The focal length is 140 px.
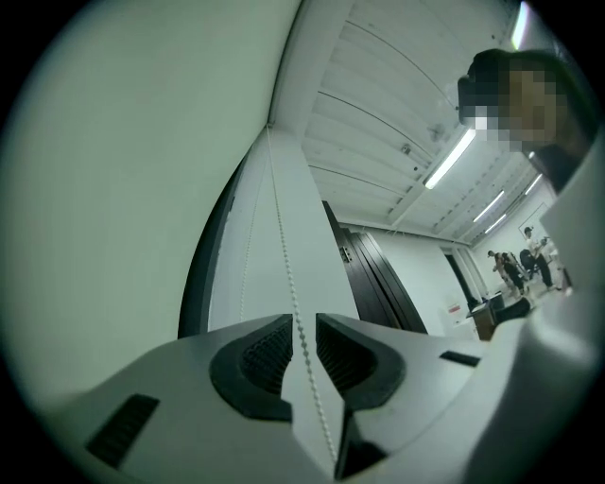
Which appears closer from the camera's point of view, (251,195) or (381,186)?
(251,195)

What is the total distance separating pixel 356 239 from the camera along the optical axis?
64.1 centimetres

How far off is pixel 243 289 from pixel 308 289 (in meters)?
0.110

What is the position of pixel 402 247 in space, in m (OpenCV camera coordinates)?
(1.796, 0.086, 2.318)

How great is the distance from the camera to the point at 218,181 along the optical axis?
244mm

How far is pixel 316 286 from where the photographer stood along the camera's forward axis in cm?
25.1

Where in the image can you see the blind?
(113, 189)

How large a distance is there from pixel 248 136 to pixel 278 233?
38.9cm

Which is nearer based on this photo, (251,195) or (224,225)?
(224,225)

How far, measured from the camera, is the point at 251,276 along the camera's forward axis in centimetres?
23.0

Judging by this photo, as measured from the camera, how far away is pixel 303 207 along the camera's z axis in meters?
0.381

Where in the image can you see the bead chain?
(284, 247)

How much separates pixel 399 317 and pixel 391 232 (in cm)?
250.6

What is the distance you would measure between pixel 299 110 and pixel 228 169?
0.930m

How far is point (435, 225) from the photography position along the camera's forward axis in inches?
110.41

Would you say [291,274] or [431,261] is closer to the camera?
[291,274]

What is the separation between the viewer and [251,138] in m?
0.474

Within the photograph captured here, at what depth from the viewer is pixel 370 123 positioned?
1118 millimetres

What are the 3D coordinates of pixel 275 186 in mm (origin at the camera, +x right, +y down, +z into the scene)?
(-86, -168, 407)
